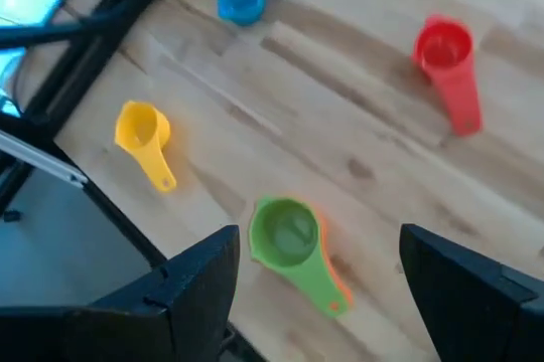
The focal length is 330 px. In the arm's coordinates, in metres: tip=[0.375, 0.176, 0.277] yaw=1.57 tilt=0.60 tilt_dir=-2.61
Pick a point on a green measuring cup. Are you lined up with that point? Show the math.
Green measuring cup: at (287, 232)
Going straight down, the gripper lands at: (383, 232)
Offset right in the picture ≈ -0.111 m
Offset up in the picture ≈ 0.000 m
Picture right, in the arm's axes = (cos(yaw), sin(yaw)) = (cos(1.57), sin(1.57)) = (0.001, 1.000)
Picture up, in the arm's axes = (-sin(yaw), cos(yaw)) = (-1.000, 0.001)
Move = offset right * picture right + offset up * picture up = -0.111 * (0.001, 1.000) + 0.000 * (-1.000, 0.001) = (0.000, -0.111) m
New position = tip + move = (0.375, 0.176) + (0.000, -0.111) = (0.375, 0.065) m
Length of the move = sqrt(0.000^2 + (-0.111)^2) = 0.111 m
Lined up (within 0.02 m)? 0.111 >= 0.02, so no
